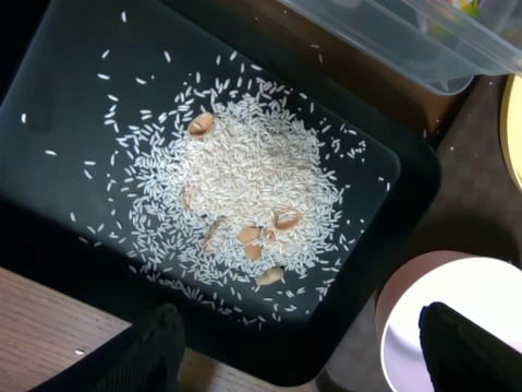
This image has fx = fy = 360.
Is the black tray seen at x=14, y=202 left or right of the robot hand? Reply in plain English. Relative to my fingers, the black tray seen at x=14, y=202 is on my left.
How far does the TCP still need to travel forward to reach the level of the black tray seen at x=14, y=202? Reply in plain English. In the gripper's forward direction, the gap from the tips to the black tray seen at x=14, y=202 measures 13.2 cm.
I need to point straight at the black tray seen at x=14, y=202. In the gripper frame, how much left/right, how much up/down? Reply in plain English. In the gripper frame, pointing the fingers straight at the black tray seen at x=14, y=202 calls for a shift of 18.5 cm to the left and 3.1 cm down.
